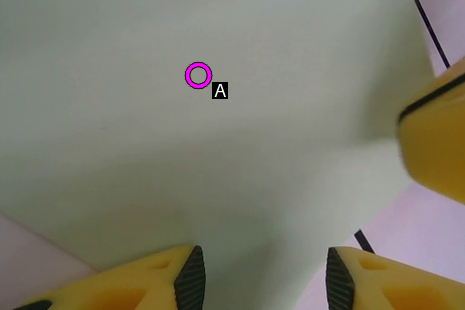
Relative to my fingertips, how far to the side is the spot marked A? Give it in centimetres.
Left by 2.0 cm
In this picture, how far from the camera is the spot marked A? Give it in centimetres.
10.6 cm
